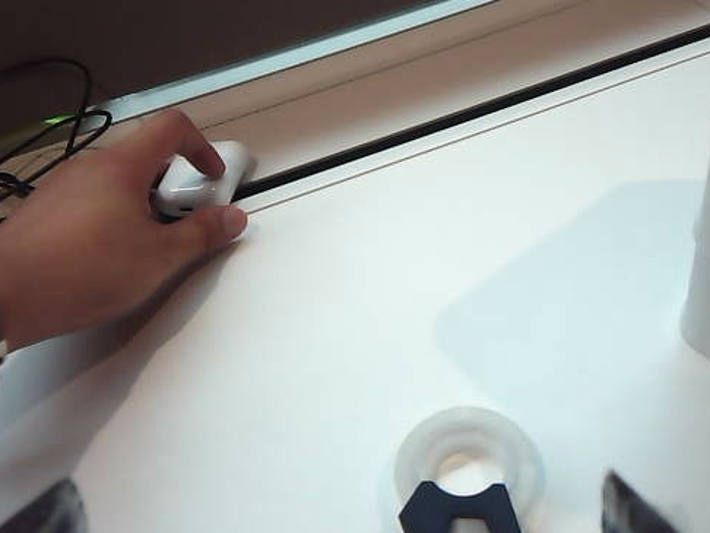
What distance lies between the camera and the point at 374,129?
0.41 metres

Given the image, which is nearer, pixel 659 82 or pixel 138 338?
pixel 138 338

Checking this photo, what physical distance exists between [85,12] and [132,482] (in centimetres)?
29.0

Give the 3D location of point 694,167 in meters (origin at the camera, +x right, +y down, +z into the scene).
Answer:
(0.171, -0.050, 0.323)

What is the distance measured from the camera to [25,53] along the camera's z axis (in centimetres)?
42.1

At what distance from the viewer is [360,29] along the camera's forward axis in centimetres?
47.6

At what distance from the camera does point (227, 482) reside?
258 millimetres

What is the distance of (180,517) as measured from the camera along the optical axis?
0.25 m

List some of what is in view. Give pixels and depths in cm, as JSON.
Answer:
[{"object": "earphone case", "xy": [199, 180], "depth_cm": 36.6}]

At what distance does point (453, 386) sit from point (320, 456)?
58 mm

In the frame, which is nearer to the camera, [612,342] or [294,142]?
[612,342]

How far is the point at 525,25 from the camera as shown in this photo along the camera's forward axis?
464 mm

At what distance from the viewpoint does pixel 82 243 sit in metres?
0.27

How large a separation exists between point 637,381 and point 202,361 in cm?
18.3

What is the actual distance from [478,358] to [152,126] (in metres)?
0.19

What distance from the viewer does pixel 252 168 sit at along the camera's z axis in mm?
405

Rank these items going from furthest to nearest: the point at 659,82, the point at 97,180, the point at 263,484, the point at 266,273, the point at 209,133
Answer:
the point at 209,133 > the point at 659,82 > the point at 266,273 > the point at 97,180 > the point at 263,484

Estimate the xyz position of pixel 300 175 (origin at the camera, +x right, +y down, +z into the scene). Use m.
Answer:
(-0.032, -0.053, 0.390)
